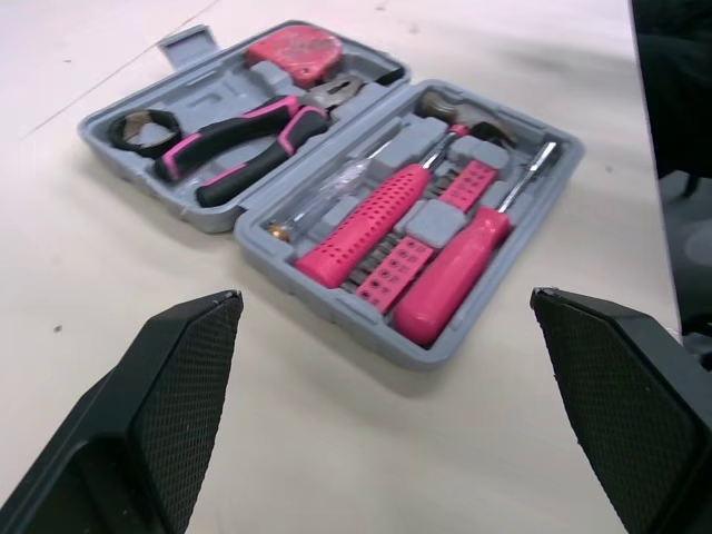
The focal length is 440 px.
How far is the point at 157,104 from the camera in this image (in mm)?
279

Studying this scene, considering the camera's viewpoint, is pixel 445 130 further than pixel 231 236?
Yes

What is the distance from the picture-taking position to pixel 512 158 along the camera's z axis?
0.27m

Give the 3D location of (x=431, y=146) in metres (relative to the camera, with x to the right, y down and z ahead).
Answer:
(0.046, -0.073, 0.270)

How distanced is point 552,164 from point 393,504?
21.9 centimetres

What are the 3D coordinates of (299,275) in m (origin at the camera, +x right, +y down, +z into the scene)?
(-0.025, 0.004, 0.194)

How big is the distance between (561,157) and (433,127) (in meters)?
0.08

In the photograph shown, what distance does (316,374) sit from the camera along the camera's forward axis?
187 millimetres

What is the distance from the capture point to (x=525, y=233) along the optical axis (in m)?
0.23

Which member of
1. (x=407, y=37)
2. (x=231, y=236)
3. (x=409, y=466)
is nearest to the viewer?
(x=409, y=466)

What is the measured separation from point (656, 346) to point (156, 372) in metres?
0.07

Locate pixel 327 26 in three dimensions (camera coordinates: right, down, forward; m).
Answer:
(-0.026, -0.216, 0.394)

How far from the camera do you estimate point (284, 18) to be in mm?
397

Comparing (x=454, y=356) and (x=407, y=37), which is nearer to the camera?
(x=454, y=356)

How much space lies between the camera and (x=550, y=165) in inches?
10.73

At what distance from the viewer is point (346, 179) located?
9.62 inches

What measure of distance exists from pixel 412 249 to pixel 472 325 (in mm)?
47

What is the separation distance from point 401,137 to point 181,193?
132 millimetres

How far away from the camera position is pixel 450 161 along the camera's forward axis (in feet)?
0.88

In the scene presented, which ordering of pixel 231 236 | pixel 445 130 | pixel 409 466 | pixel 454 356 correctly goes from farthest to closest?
1. pixel 445 130
2. pixel 231 236
3. pixel 454 356
4. pixel 409 466

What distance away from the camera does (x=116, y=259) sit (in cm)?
21.6

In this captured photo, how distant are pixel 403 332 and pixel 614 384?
0.389 feet

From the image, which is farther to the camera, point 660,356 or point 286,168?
point 286,168
